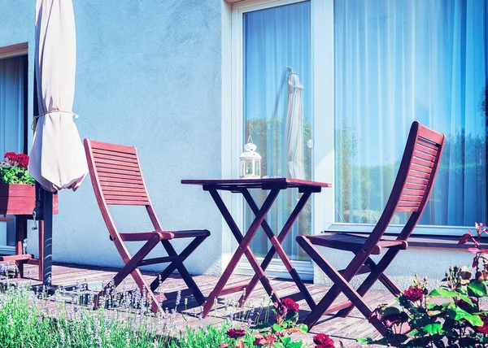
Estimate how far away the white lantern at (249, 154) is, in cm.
363.7
